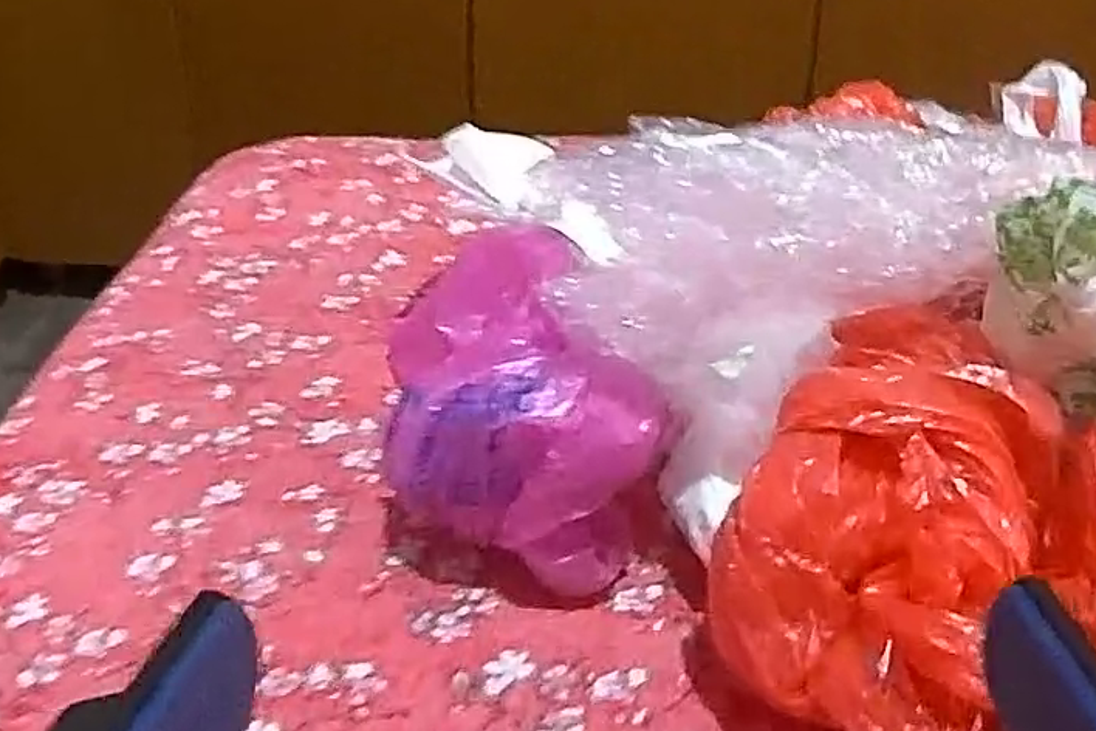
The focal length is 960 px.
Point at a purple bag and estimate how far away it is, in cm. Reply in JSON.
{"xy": [520, 409], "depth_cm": 20.8}
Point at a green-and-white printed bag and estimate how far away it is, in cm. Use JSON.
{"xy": [1093, 270], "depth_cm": 18.1}
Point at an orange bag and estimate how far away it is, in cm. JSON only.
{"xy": [923, 549], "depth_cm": 17.5}
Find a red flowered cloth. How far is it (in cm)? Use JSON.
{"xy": [257, 440], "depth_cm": 27.9}
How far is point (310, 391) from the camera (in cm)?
30.1
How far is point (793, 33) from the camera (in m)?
0.99
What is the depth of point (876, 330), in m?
0.20
